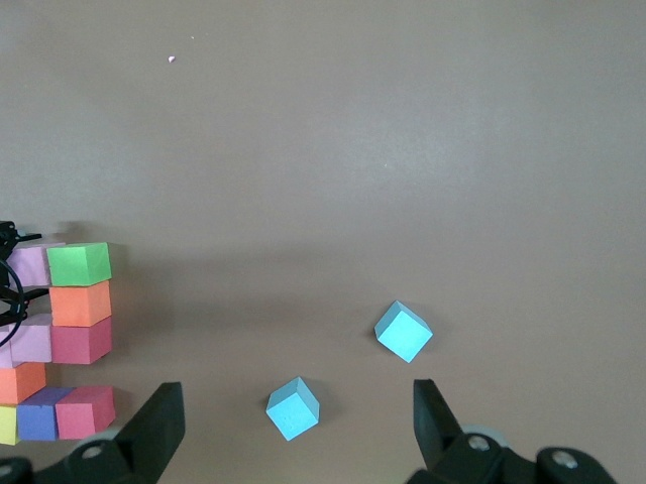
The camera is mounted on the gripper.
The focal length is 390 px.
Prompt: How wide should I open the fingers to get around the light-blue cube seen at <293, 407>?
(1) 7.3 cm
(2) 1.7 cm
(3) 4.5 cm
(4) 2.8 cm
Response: 1

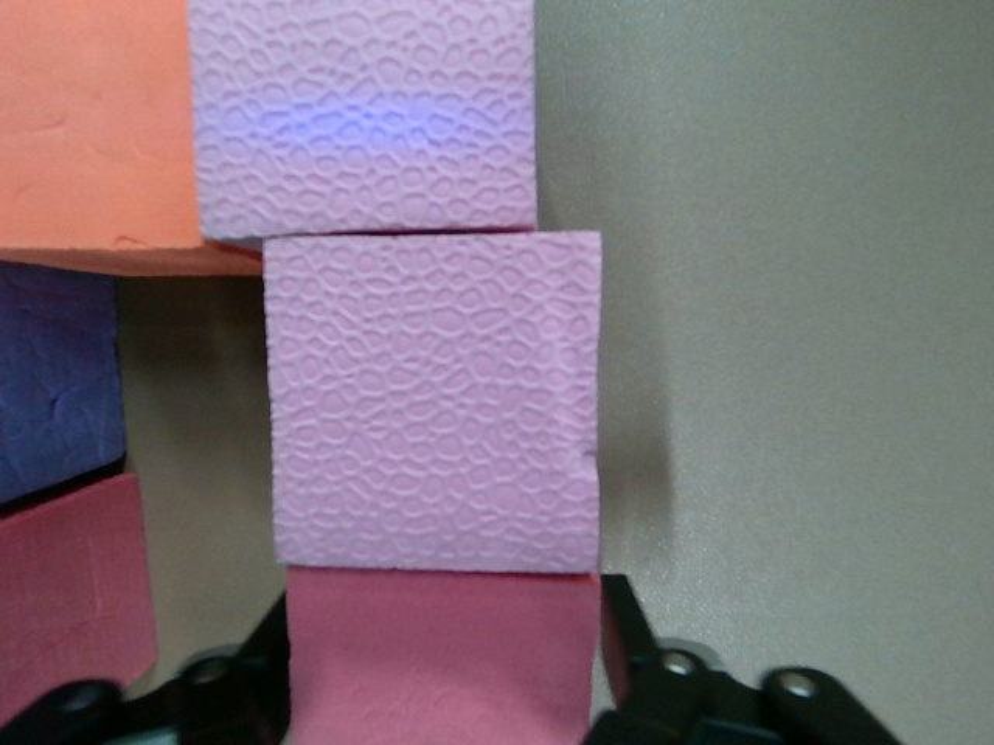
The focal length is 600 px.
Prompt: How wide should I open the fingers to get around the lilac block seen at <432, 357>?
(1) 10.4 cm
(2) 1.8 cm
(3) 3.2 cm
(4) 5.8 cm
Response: 4

